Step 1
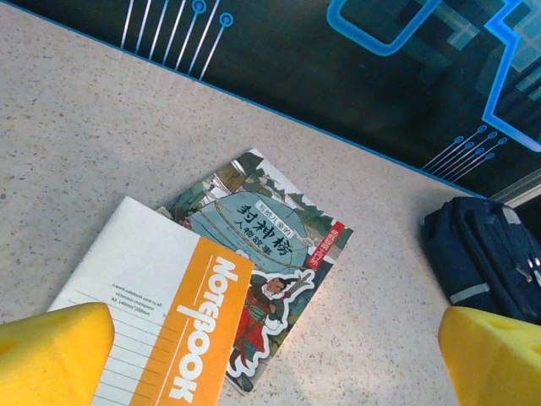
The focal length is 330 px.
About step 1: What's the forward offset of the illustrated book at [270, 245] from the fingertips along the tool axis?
~0.230 m.
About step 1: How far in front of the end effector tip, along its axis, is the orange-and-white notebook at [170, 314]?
~0.127 m.
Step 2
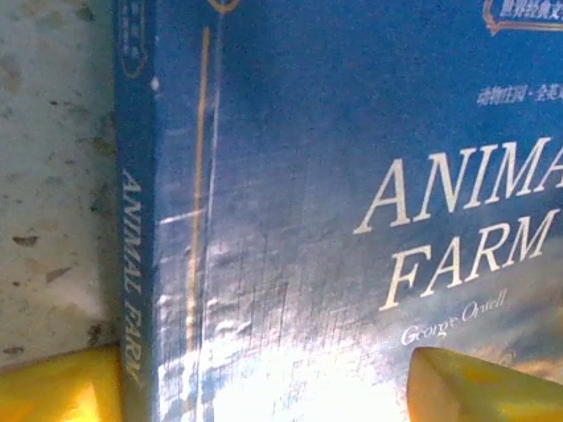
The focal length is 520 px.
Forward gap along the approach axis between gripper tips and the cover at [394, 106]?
~0.008 m.
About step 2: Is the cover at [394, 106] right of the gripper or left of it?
Right.
